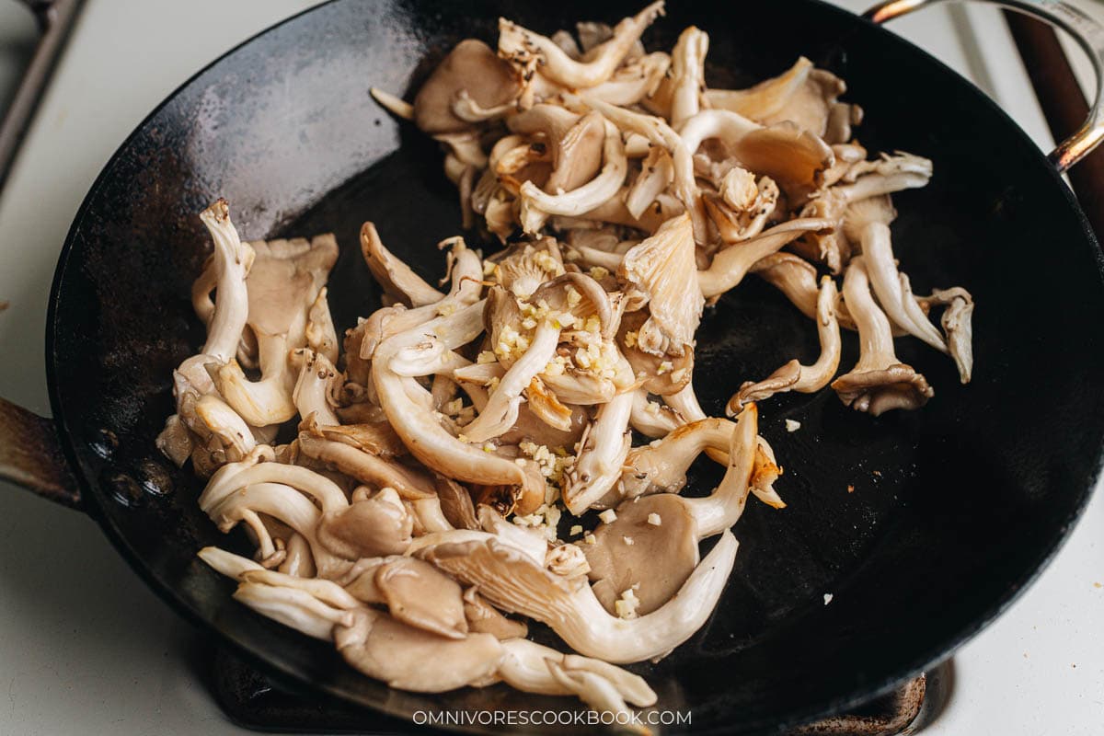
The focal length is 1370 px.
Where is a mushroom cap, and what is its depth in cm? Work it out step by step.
Pixel: (415, 654)
Opposite edges: (333, 639), (497, 668)
Apparent span = sqrt((497 - 333)^2 + (668 - 639)^2) = 167 px
Physical span ≈ 4.6 cm
Distance from the camera = focal length * physical span / apparent span = 1370 * 4.6 / 167 = 37.7 cm
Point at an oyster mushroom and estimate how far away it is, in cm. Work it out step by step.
Pixel: (580, 601)
Opposite edges: (419, 554), (707, 618)
Apparent span = sqrt((707 - 419)^2 + (618 - 554)^2) = 295 px
Physical span ≈ 8.6 cm
Distance from the camera = focal length * physical span / apparent span = 1370 * 8.6 / 295 = 39.9 cm
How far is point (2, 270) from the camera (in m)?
0.535
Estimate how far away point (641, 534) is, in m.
0.428
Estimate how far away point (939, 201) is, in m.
0.524
